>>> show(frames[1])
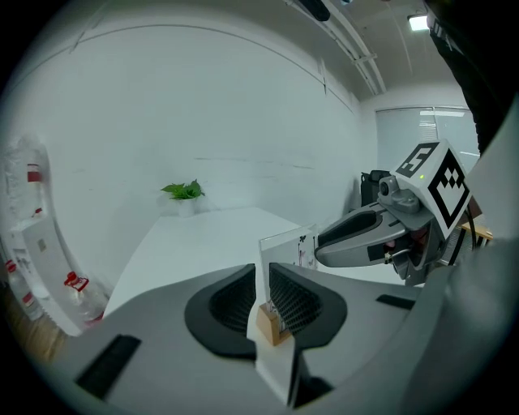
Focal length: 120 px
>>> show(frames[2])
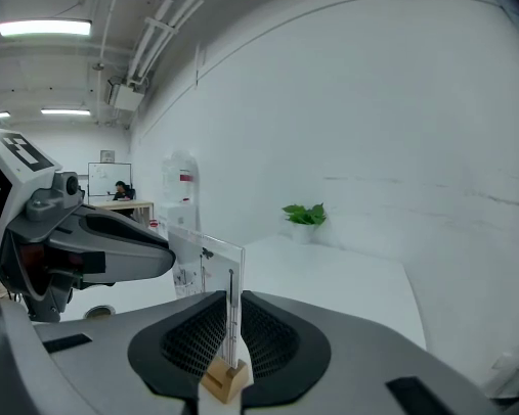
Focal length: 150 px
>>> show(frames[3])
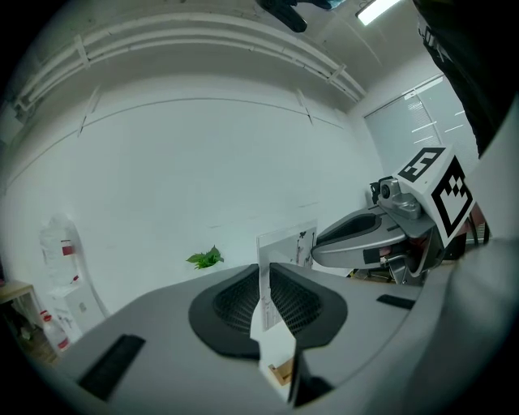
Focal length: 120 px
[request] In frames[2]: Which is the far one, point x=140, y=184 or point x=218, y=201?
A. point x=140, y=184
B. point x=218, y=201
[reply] A.
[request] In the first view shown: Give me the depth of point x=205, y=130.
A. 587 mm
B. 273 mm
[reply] A.
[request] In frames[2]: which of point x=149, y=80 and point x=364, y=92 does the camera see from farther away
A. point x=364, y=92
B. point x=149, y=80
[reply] B.
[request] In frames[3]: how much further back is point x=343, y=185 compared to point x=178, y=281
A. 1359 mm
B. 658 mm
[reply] B.
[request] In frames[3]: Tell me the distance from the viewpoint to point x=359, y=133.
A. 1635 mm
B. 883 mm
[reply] A.
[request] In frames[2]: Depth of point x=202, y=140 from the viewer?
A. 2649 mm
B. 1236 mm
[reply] B.
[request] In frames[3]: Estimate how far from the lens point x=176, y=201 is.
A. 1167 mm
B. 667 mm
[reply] B.
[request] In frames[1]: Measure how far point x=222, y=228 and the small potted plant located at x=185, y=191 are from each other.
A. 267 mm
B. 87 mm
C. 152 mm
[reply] A.
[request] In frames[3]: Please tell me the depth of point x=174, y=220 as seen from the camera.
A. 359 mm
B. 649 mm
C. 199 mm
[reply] B.
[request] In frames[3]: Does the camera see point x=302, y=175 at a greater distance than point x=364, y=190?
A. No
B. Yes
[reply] A.
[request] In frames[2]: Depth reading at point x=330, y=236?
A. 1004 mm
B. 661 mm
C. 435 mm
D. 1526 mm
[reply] B.
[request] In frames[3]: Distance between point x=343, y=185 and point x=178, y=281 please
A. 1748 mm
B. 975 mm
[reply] A.
